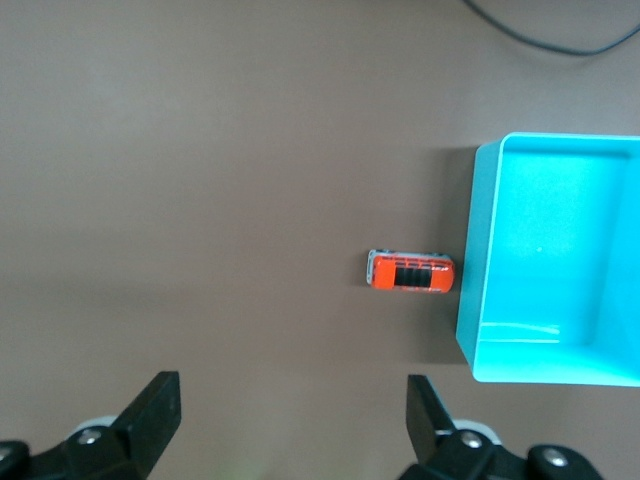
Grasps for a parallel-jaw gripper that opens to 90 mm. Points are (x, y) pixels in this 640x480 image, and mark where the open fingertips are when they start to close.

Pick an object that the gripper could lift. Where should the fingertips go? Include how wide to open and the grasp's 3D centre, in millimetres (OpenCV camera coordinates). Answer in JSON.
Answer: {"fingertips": [[406, 291], [411, 247]], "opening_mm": 66, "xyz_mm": [125, 41, 558]}

